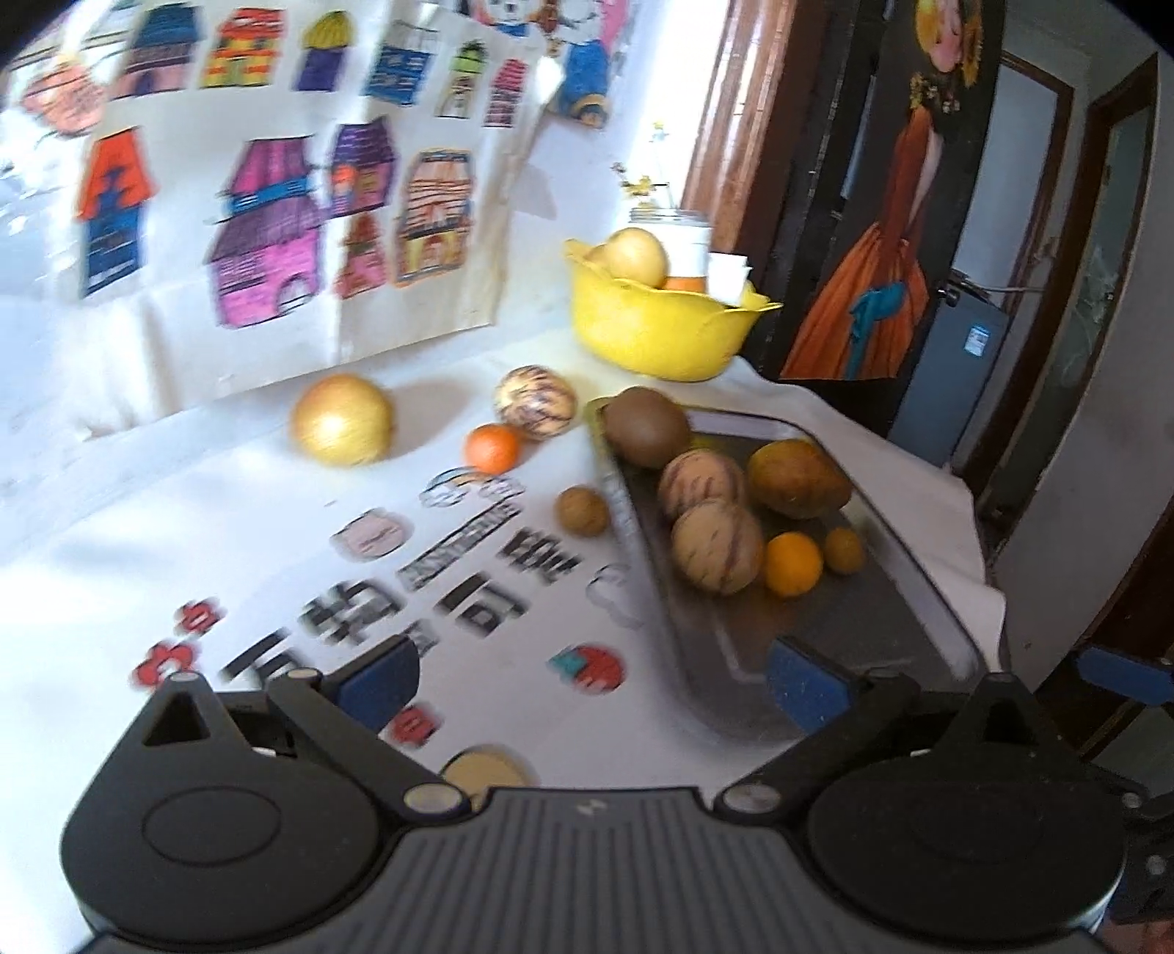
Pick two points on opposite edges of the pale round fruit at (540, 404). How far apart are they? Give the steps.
True size ≈ 5.5 cm
Endpoints: (502, 380), (571, 424)
Apparent size = √((571 - 502)² + (424 - 380)²) = 82 px
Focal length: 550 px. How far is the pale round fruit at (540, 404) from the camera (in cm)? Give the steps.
Depth = focal length · true size / apparent size = 550 · 5.5 / 82 = 36.9 cm
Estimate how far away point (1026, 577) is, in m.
1.131
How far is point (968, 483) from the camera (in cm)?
199.0
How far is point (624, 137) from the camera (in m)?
0.490
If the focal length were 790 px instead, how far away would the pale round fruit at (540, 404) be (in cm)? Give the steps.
Depth = focal length · true size / apparent size = 790 · 5.5 / 82 = 53.0 cm
